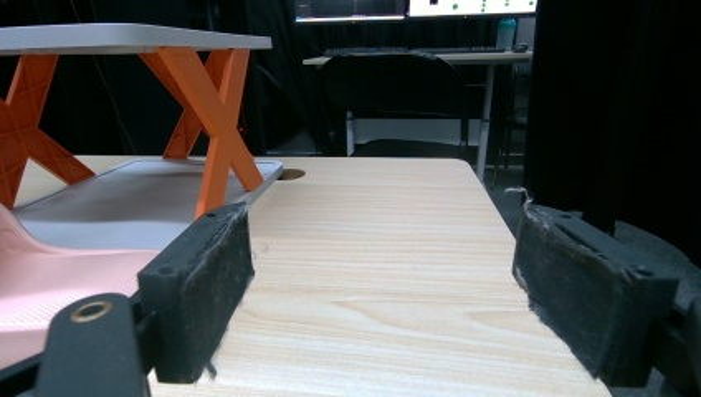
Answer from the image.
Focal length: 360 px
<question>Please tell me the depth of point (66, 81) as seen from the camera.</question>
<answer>approx. 147.2 cm</answer>
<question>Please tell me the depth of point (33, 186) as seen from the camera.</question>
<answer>approx. 47.2 cm</answer>
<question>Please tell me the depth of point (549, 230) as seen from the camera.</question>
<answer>approx. 8.3 cm</answer>
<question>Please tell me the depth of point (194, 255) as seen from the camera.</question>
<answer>approx. 7.1 cm</answer>
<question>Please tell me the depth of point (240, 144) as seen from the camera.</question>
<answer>approx. 37.4 cm</answer>
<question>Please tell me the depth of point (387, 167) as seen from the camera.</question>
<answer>approx. 49.8 cm</answer>
